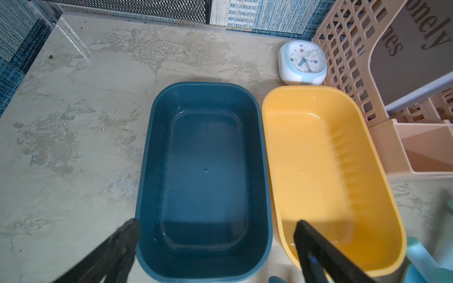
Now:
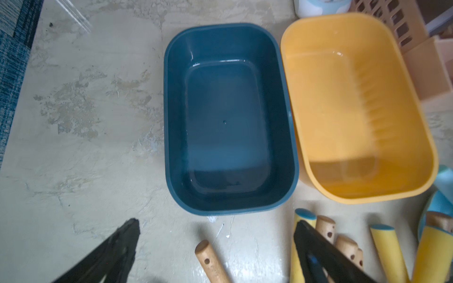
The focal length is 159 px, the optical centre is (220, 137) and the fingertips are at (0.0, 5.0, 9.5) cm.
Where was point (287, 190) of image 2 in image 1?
[262, 256]
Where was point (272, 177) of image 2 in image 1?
[248, 236]
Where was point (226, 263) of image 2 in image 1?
out of view
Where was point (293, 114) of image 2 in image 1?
[269, 170]
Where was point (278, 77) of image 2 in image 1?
[258, 135]
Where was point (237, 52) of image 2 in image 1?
[224, 105]
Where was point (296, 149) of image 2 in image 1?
[270, 208]
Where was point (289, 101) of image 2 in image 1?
[266, 157]
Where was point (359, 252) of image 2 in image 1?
out of view
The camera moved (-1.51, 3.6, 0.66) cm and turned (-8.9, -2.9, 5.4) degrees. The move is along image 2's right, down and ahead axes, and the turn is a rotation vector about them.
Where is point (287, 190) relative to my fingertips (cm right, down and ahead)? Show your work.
In image 1: (262, 256)
Lens distortion: small, but non-square pixels can throw off triangulation
Depth ≈ 18.9 cm
Right of the camera ≈ 8.0 cm
Down from the camera ≈ 5.9 cm
Offset = (right, down, depth) - fingertips = (8.0, 5.9, 18.9) - (0.0, 5.0, 9.5) = (8.0, 0.9, 9.4) cm
Between the fingers? no
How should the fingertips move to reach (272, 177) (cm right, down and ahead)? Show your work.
In image 1: (248, 236)
Lens distortion: small, but non-square pixels can throw off triangulation
Depth ≈ 24.3 cm
Right of the camera ≈ 8.0 cm
Down from the camera ≈ 5.7 cm
Offset = (right, down, depth) - fingertips = (8.0, 5.7, 24.3) - (0.0, 5.0, 9.5) = (8.0, 0.7, 14.8) cm
Between the fingers? no
